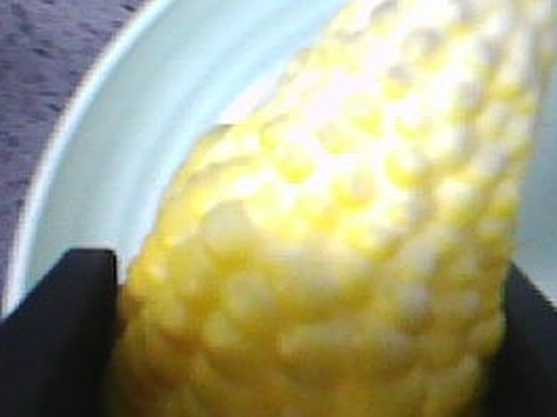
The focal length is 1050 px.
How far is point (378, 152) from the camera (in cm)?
9.5
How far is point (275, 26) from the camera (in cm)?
21.8
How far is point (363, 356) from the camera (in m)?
0.093
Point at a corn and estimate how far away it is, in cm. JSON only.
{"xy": [296, 382], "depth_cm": 9.3}
